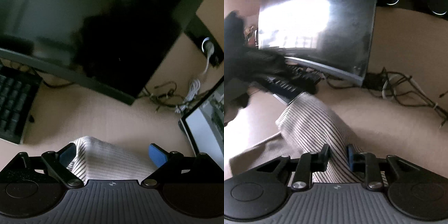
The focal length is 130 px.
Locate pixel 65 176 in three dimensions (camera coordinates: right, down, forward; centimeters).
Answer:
(-2.8, 3.9, 6.7)

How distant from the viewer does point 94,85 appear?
20.6 cm

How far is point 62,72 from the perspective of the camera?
185mm

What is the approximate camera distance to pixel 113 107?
13.85 inches

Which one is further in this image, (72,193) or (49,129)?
(49,129)

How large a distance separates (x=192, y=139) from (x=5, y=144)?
0.561 meters

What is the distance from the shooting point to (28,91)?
186mm

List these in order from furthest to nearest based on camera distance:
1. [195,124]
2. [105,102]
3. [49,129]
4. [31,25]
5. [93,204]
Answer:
[195,124]
[105,102]
[49,129]
[31,25]
[93,204]

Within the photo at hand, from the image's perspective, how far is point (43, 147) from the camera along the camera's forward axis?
0.188 metres

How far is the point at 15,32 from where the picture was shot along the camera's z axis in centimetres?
12.6

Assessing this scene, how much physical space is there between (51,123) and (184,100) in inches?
20.45

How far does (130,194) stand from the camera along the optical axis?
0.179 feet

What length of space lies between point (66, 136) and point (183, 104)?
0.497 metres

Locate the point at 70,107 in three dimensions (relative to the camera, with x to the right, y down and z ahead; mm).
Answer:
(-93, -9, 276)

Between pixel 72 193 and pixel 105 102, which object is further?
pixel 105 102

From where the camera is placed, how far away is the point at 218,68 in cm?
39.8

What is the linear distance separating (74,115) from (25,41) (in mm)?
179

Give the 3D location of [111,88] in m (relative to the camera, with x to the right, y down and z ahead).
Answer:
(-0.001, -0.039, 0.213)

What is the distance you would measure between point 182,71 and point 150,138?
27.5 centimetres

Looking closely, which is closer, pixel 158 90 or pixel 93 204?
pixel 93 204

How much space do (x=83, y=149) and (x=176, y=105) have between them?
19.43 inches

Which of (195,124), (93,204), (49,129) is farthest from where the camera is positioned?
(195,124)

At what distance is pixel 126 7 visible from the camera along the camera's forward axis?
13.1 centimetres
